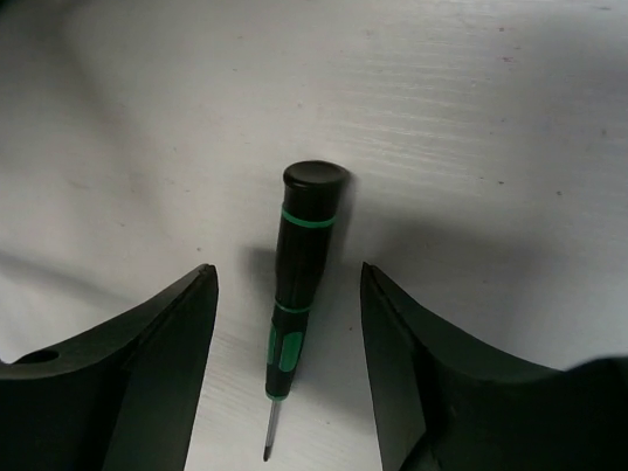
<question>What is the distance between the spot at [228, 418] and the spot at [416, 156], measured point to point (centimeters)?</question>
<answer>approx. 15.2 centimeters</answer>
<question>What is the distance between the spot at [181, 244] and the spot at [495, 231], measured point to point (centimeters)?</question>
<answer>approx. 11.4 centimeters</answer>
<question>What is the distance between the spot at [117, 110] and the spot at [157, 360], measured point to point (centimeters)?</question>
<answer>approx. 10.9 centimeters</answer>
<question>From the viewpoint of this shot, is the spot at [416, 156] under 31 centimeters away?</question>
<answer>yes</answer>
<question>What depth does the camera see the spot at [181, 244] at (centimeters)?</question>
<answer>approx. 17.8 centimeters</answer>
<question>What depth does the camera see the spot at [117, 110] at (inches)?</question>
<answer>approx. 6.5 inches</answer>
